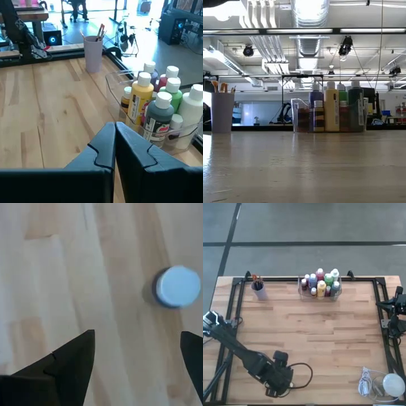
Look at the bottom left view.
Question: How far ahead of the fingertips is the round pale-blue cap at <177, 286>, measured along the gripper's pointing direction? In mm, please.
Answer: 24mm ahead.

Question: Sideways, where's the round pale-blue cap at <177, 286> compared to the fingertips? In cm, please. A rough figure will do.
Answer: Something like 3cm to the right.

